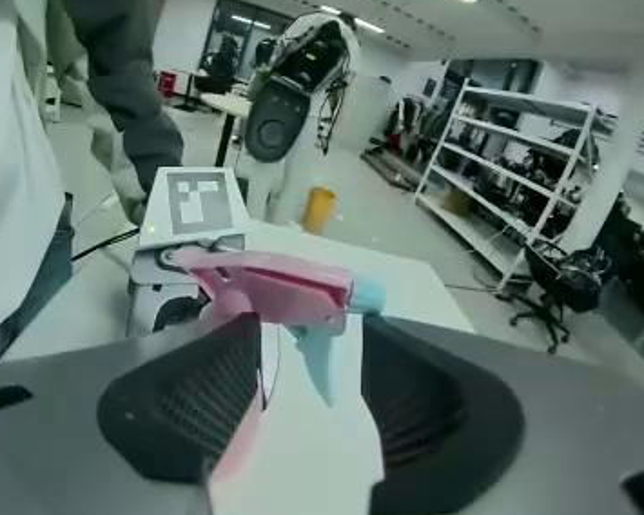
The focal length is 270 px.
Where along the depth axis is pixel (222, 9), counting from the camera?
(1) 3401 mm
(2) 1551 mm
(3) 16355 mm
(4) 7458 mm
1
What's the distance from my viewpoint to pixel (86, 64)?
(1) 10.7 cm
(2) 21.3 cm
2
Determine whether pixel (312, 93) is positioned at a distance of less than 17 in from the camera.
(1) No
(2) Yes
1
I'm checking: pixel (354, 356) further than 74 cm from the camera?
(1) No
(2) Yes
1
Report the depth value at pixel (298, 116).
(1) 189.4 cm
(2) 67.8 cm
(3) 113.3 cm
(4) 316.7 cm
3
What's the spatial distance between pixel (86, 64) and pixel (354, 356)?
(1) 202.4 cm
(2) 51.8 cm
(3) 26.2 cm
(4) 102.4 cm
2
